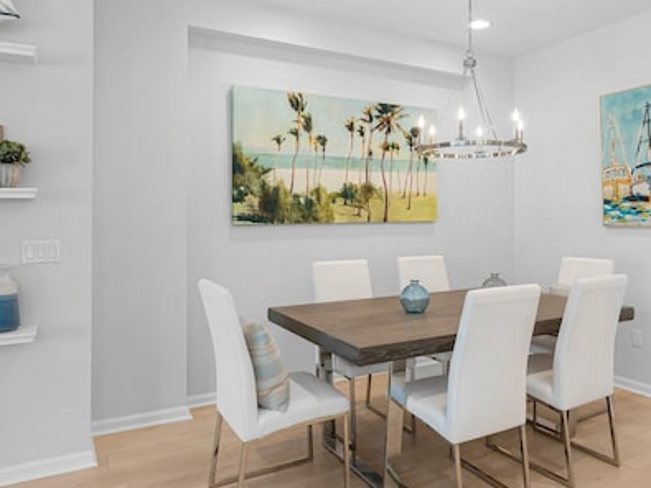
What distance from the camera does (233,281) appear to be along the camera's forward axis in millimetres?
3830

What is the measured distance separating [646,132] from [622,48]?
0.70 meters

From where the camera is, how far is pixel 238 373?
2257mm

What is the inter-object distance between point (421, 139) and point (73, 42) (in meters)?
2.59

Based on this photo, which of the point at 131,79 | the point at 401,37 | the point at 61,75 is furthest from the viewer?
the point at 401,37

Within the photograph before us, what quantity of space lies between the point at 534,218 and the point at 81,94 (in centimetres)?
366

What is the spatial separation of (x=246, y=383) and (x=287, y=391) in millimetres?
239

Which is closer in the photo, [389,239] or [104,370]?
[104,370]

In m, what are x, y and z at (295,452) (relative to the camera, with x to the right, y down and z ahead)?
(-0.15, 1.11, 2.98)

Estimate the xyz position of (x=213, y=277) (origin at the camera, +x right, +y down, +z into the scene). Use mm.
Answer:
(-754, 224, 3779)

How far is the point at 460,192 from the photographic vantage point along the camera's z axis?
15.2ft

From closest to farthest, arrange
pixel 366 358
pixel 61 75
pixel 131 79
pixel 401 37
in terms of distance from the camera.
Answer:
pixel 366 358
pixel 61 75
pixel 131 79
pixel 401 37

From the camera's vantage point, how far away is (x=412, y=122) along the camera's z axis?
4395 millimetres

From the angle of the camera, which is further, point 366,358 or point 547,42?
point 547,42

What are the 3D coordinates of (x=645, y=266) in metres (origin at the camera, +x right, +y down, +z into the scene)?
(2.30, 0.16, 3.75)

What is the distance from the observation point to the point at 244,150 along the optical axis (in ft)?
12.3

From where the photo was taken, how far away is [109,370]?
3.39m

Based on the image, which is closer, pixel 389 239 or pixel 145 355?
pixel 145 355

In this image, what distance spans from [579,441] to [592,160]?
2181 mm

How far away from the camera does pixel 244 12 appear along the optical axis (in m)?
3.62

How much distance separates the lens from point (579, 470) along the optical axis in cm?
267

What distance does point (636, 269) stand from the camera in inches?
150

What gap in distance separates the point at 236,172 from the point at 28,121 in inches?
51.5
